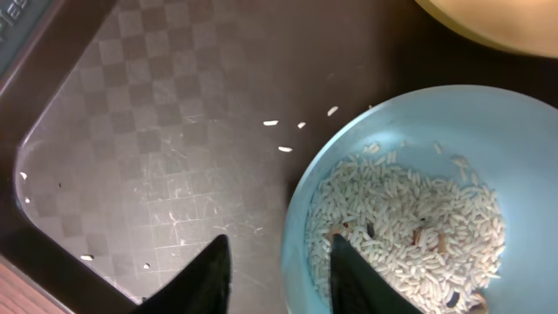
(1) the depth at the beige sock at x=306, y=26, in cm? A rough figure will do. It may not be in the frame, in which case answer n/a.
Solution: n/a
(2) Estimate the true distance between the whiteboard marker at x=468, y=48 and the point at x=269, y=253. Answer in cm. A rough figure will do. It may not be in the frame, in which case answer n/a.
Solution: n/a
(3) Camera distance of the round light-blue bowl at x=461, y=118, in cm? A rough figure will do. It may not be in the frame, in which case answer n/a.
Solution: 11 cm.
